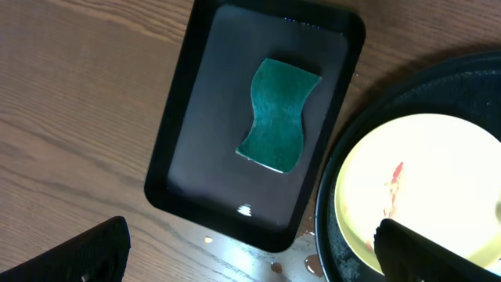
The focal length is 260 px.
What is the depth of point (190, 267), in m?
0.346
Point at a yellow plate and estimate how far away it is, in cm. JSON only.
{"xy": [419, 175], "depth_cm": 28.5}
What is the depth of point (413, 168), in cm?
28.5
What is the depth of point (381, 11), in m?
0.288
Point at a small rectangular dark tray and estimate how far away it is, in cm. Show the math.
Position in the image: (211, 187)
Endpoints: (171, 84), (328, 138)
Size in the image = sqrt((328 - 171)**2 + (138 - 84)**2) = 166 px
True size ~ 19.2 cm
Depth = focal length * true size / size in the image = 260 * 19.2 / 166 = 30.1 cm
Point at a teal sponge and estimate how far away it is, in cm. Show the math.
Position in the image: (284, 83)
Endpoints: (264, 165), (290, 65)
Size in the image = sqrt((290 - 264)**2 + (165 - 65)**2) = 103 px
True size ~ 11.4 cm
Depth = focal length * true size / size in the image = 260 * 11.4 / 103 = 28.8 cm
